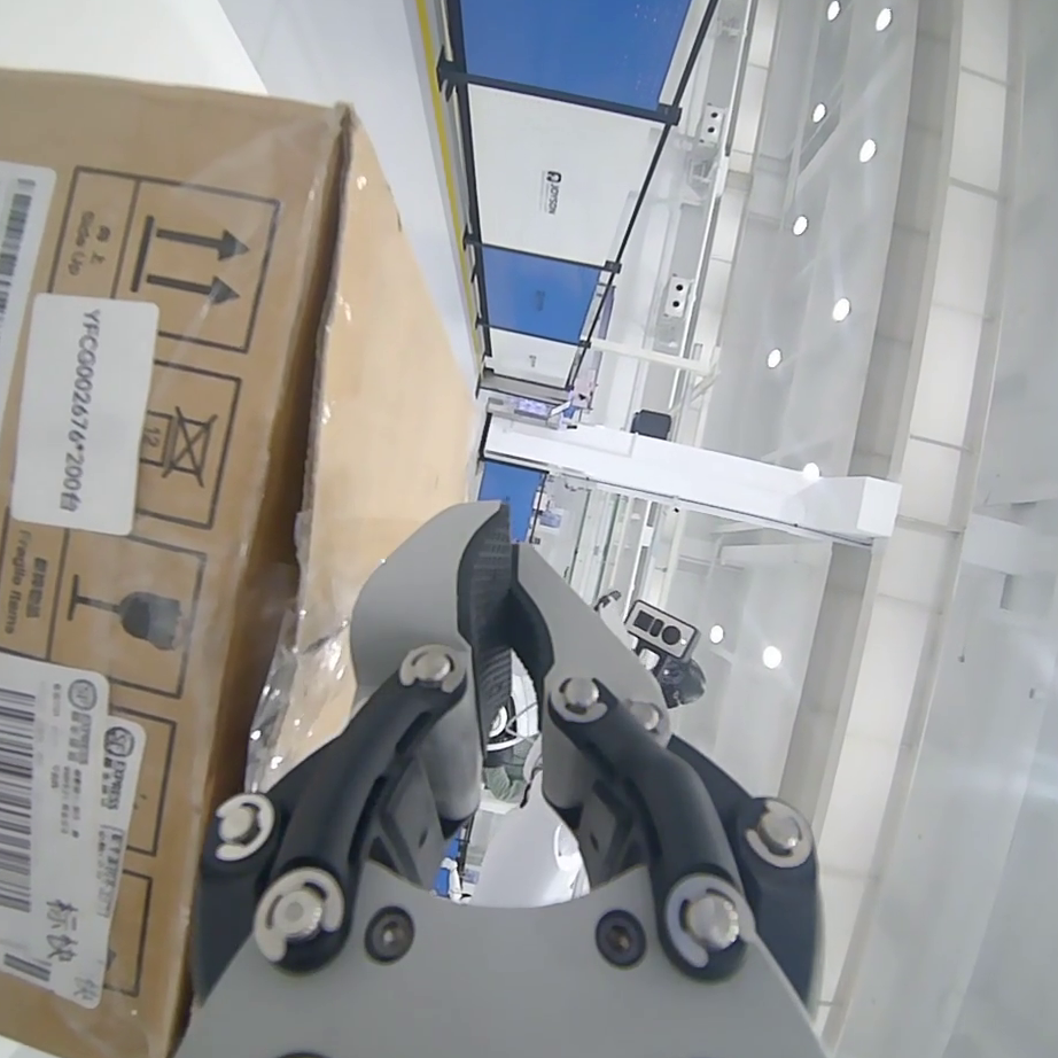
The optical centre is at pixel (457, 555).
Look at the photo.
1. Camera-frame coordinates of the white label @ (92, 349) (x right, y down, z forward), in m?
[-0.086, -0.042, 0.110]
